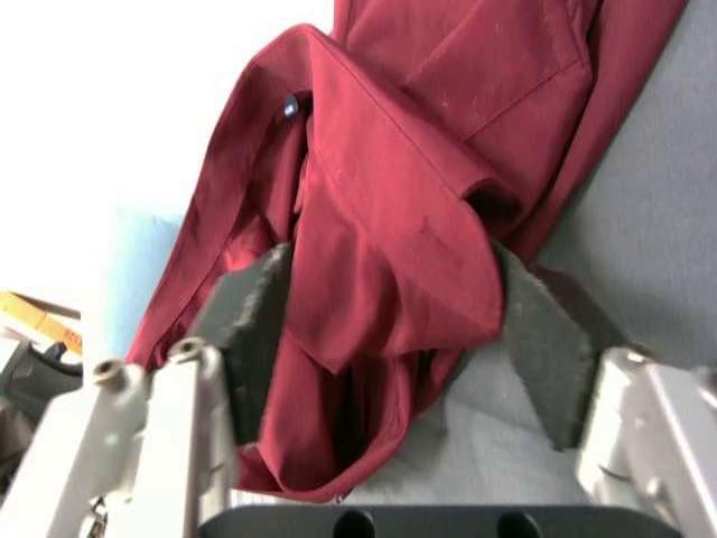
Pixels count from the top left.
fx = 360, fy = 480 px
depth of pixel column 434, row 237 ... 0.137 m
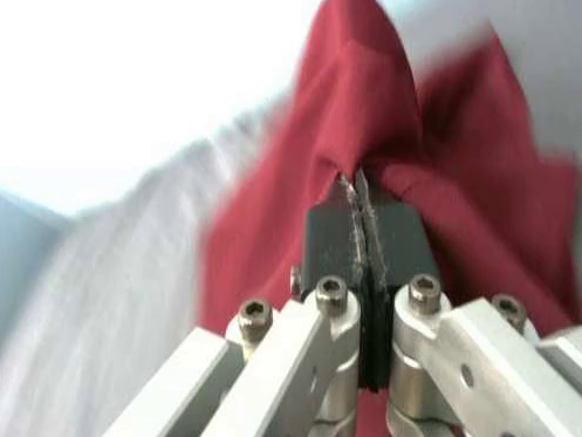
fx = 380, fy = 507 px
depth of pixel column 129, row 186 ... 0.921 m
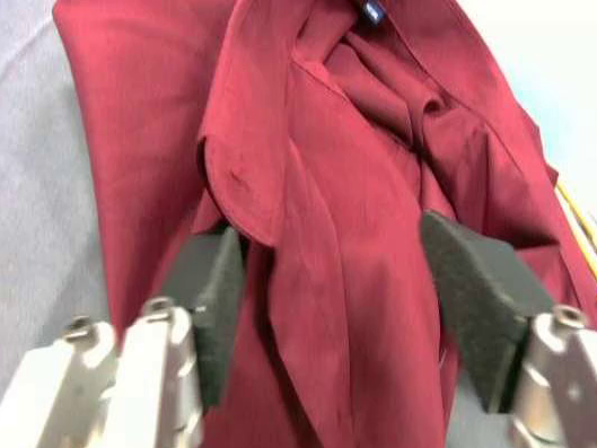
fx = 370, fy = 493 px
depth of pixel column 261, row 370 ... 0.156 m
